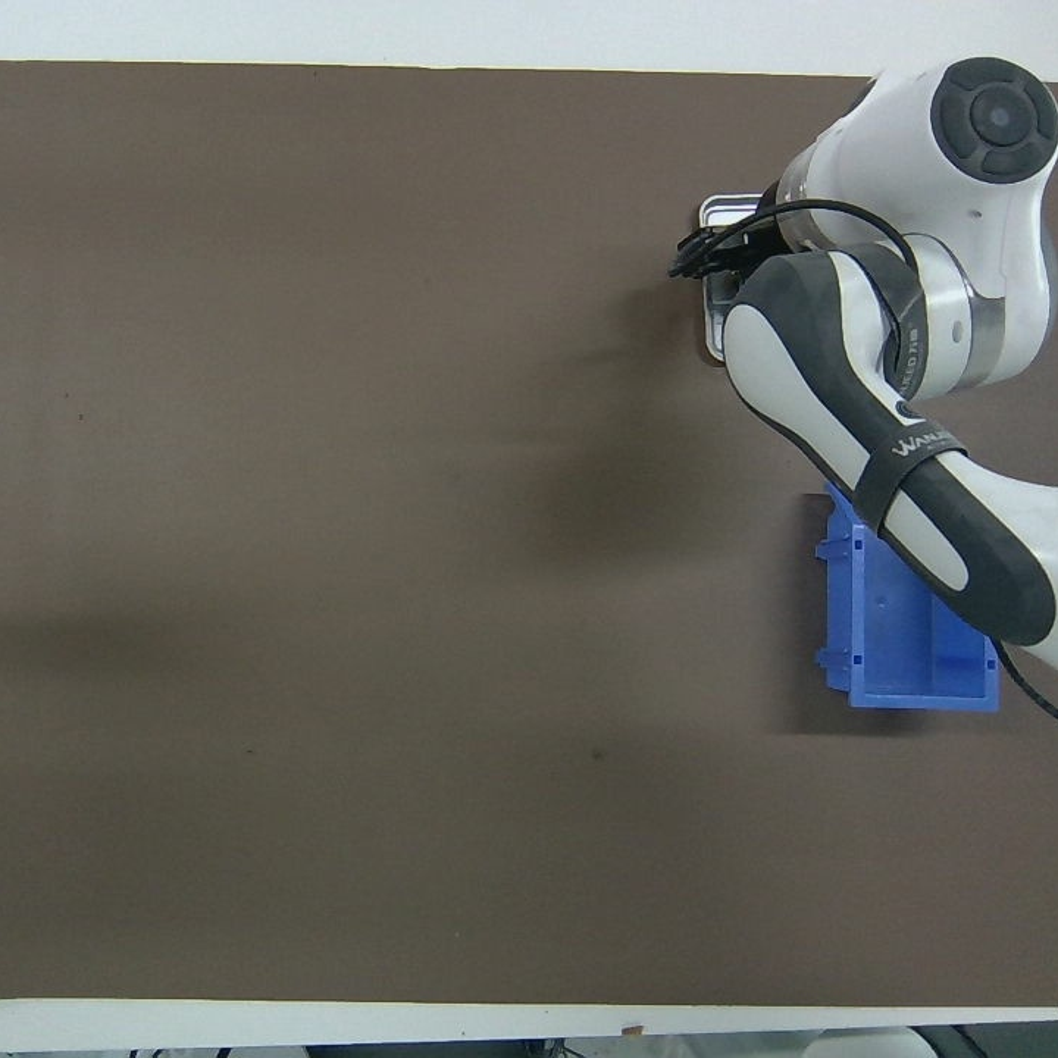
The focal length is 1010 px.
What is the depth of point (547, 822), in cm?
83.5
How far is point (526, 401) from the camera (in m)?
0.865
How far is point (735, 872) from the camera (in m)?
0.830
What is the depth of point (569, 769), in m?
0.838
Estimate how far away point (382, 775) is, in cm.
83.8
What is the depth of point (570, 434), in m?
0.858
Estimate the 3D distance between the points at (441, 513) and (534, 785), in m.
0.239
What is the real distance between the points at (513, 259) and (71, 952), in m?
0.688
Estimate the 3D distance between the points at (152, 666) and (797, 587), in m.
0.546
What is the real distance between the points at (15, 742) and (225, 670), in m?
0.183
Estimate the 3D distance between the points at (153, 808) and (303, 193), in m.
0.542
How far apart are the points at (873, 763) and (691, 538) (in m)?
0.240
